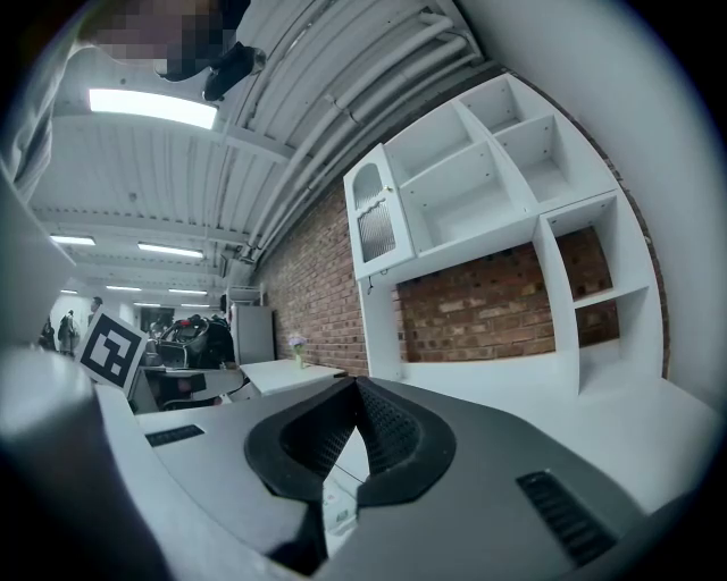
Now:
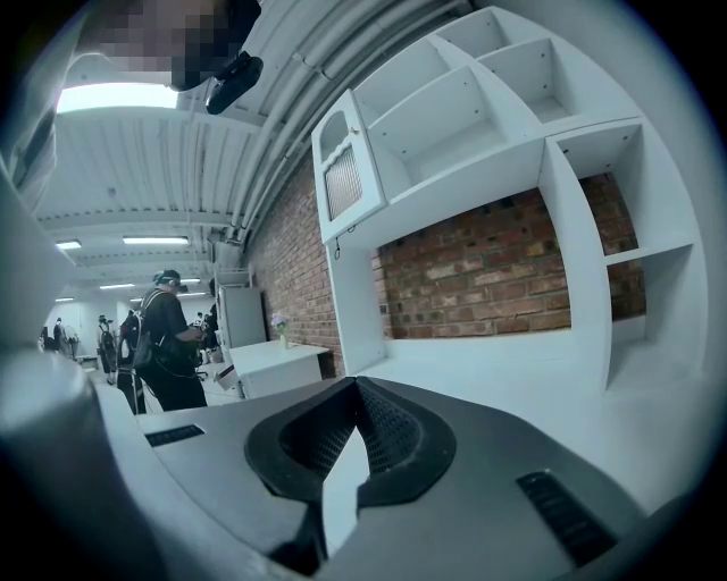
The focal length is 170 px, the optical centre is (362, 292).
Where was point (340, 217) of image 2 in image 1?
[374, 260]
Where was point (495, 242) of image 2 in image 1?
[496, 284]
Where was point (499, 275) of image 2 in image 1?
[499, 310]
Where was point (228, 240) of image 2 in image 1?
[242, 258]
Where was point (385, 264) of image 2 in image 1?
[403, 297]
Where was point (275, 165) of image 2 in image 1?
[298, 194]
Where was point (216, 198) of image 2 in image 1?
[235, 217]
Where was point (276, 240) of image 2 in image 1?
[293, 263]
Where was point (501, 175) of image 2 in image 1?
[503, 238]
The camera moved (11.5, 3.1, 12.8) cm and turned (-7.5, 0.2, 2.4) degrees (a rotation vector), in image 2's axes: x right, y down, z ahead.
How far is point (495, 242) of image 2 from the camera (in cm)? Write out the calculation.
In image 1: (496, 284)
Lens distortion: too large to triangulate
Depth ≈ 48.0 cm
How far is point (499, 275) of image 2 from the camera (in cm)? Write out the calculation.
In image 1: (499, 310)
Lens distortion: too large to triangulate
Depth ≈ 48.3 cm
